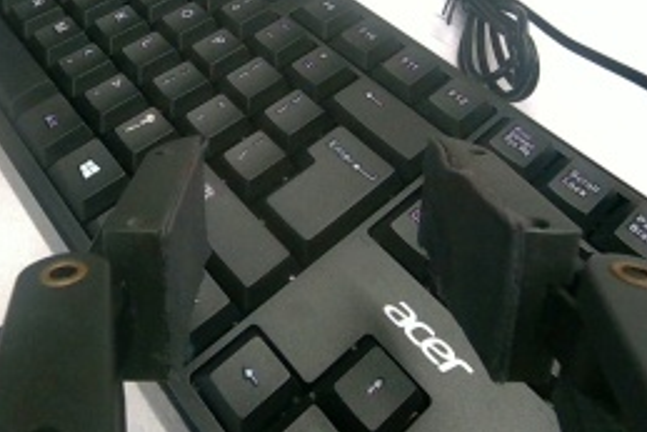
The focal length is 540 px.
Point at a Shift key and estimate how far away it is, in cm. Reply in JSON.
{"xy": [328, 198], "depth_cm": 14.2}
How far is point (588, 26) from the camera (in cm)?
22.1
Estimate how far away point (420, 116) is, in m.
0.17
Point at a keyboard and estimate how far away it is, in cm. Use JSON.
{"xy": [133, 31], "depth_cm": 18.6}
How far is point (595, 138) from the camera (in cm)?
18.3
